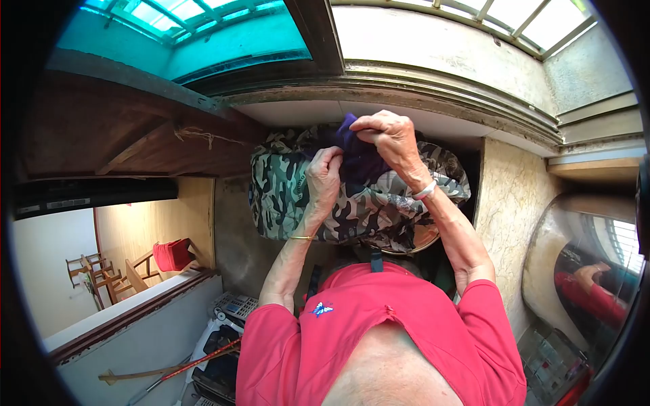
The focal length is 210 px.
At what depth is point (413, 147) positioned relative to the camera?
0.281 m

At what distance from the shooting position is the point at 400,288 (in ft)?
0.993

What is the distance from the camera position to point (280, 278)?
37.2 centimetres

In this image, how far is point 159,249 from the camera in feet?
4.171

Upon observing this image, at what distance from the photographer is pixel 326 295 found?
12.29 inches

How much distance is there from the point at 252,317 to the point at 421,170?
35.6 cm

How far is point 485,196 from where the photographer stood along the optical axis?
0.382 meters

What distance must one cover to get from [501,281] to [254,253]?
4.855 feet

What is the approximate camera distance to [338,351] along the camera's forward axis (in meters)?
0.193

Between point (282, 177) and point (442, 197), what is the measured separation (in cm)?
36.0

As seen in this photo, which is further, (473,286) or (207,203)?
(207,203)

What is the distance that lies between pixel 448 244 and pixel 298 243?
0.268 meters

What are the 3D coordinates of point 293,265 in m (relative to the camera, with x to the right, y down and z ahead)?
(-0.078, 0.112, 0.384)

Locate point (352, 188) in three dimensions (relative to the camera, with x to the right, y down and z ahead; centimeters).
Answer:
(3.9, -3.7, 42.5)

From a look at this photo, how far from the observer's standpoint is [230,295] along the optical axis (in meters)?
1.445

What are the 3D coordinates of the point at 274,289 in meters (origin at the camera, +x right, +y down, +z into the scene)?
(-0.112, 0.155, 0.361)

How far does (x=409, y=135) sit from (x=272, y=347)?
1.151ft

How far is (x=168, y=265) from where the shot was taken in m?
1.246

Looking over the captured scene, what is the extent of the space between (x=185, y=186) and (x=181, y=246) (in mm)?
506
